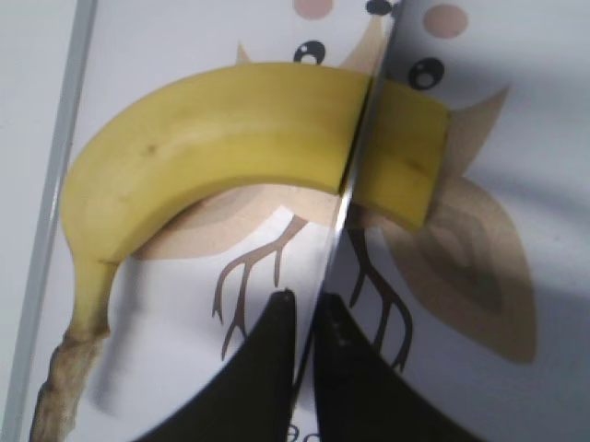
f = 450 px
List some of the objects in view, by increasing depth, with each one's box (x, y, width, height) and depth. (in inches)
- yellow banana: [30, 63, 418, 379]; 5.0 in
- white cutting board: [21, 0, 569, 442]; 5.6 in

